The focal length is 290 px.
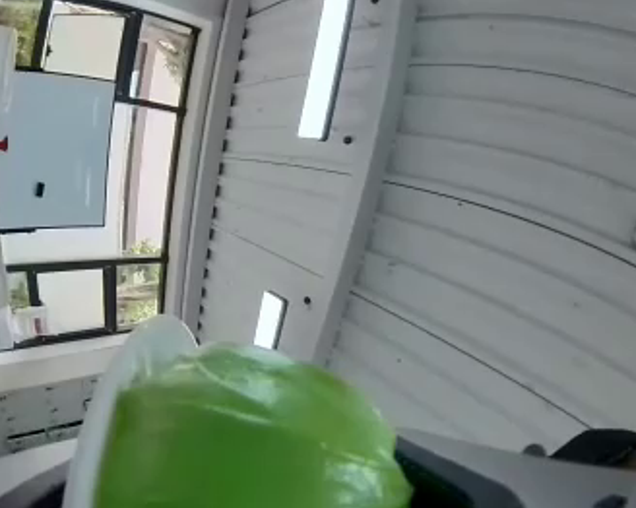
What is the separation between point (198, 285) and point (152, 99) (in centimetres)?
212.5

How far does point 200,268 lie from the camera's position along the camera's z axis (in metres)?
3.17

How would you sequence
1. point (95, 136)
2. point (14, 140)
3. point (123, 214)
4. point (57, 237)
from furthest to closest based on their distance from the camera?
point (123, 214)
point (57, 237)
point (95, 136)
point (14, 140)

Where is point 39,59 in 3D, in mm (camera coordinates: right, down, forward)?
(-2262, -1868, 1653)

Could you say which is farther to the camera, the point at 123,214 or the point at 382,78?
the point at 123,214

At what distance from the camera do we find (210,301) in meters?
3.19

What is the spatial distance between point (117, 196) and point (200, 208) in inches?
35.48

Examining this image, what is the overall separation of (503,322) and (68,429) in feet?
12.55

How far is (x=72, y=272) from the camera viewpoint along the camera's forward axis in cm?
235.4

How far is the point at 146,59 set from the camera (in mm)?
2389

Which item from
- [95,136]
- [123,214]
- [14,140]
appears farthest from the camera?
[123,214]

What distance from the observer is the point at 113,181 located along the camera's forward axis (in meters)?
2.51

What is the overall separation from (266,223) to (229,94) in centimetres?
149.3

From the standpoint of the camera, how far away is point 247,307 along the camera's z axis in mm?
2717

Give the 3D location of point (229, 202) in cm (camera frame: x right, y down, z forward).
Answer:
(-86.5, -53.3, 286.4)

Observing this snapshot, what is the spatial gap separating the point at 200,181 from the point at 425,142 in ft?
7.10

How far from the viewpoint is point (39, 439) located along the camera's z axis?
174.7 cm

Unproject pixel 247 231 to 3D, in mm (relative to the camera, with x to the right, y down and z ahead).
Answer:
(-648, -217, 2692)

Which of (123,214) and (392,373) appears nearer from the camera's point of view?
(392,373)

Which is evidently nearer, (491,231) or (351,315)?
(491,231)

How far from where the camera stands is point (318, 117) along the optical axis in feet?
5.46

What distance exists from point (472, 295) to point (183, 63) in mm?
3327

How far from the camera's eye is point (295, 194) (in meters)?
2.30
